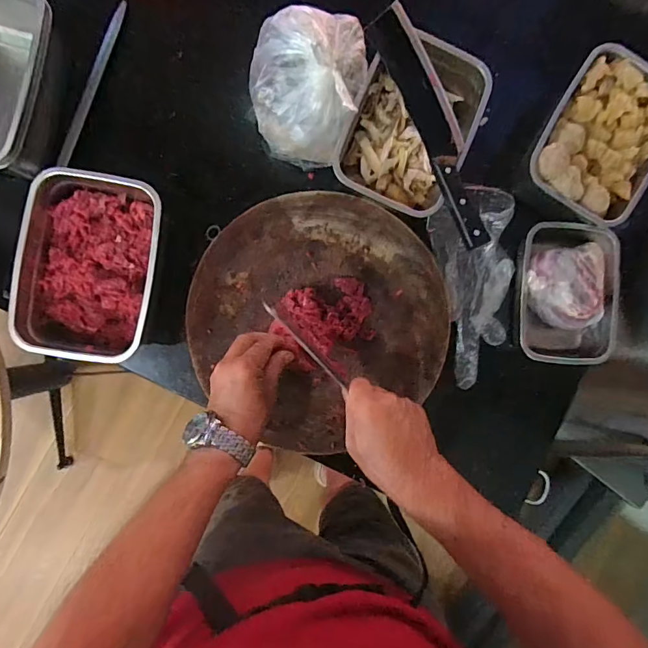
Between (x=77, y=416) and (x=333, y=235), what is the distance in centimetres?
100.3

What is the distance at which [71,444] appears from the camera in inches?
47.38

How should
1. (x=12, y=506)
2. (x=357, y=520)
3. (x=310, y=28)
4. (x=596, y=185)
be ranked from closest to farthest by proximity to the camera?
(x=310, y=28) → (x=596, y=185) → (x=357, y=520) → (x=12, y=506)

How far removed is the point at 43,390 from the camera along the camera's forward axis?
1.170m

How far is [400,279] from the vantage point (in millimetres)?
574

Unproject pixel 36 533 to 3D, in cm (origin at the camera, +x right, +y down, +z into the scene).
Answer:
(-78.5, 57.2, 121.4)

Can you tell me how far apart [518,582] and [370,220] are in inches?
16.27

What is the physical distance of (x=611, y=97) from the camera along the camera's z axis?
544 millimetres

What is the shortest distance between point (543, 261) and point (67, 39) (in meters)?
0.687

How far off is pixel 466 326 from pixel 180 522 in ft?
1.410

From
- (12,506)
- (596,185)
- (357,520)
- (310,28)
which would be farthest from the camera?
(12,506)

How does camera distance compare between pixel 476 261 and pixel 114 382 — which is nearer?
pixel 476 261

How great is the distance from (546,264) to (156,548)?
21.06 inches

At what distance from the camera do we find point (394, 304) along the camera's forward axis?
57.6cm

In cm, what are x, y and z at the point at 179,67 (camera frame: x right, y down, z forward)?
(-19.3, -34.2, 58.4)

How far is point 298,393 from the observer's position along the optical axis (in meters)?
0.565

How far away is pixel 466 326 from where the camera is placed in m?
0.611

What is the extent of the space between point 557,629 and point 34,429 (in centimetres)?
127.2

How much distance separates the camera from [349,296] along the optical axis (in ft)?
1.867

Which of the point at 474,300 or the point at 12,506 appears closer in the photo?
the point at 474,300

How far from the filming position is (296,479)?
1267 millimetres

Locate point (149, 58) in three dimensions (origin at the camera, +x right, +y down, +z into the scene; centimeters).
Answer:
(-23.1, -35.1, 57.9)
